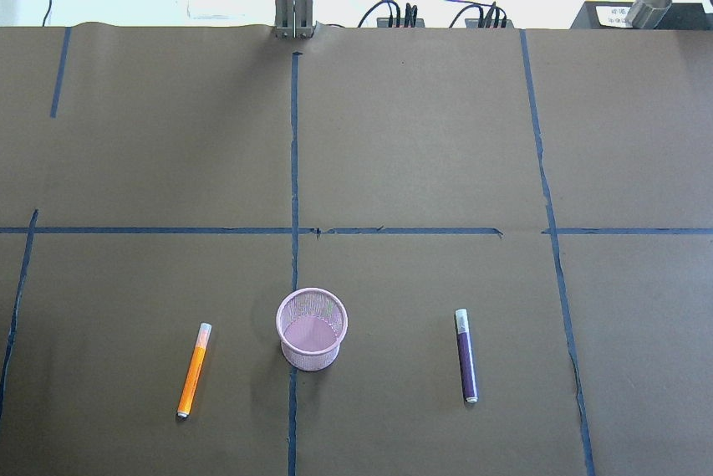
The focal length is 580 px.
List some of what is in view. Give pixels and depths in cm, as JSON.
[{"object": "aluminium frame post", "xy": [294, 18], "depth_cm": 98.9}]
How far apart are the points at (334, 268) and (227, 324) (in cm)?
18.1
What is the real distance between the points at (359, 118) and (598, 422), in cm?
59.2
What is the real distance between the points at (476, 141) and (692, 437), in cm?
53.9
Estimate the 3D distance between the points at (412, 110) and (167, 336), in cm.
54.8
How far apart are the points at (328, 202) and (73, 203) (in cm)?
39.6
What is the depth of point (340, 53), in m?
1.024
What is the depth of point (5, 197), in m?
0.918
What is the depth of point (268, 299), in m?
0.861
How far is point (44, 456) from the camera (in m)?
0.776
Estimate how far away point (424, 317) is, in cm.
85.5
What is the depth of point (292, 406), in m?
0.803
